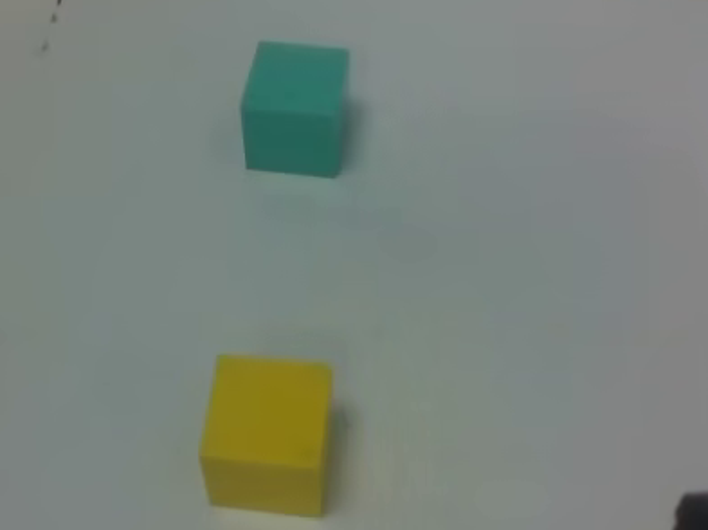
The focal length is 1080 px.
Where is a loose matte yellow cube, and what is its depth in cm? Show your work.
Position in the image: (267, 431)
Edge pixels: (260, 511), (271, 359)
Apparent size = sqrt((271 - 260)^2 + (511 - 359)^2) = 152 px
Real size ≈ 4.8 cm
Depth = focal length * real size / apparent size = 1080 * 4.8 / 152 = 34.1 cm
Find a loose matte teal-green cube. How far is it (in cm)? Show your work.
Position in the image: (294, 109)
Edge pixels: (291, 174), (297, 44)
Apparent size = sqrt((297 - 291)^2 + (174 - 44)^2) = 130 px
Real size ≈ 5.0 cm
Depth = focal length * real size / apparent size = 1080 * 5.0 / 130 = 41.5 cm
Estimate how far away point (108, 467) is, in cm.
35.7
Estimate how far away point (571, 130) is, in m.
0.436
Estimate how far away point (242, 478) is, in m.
0.326
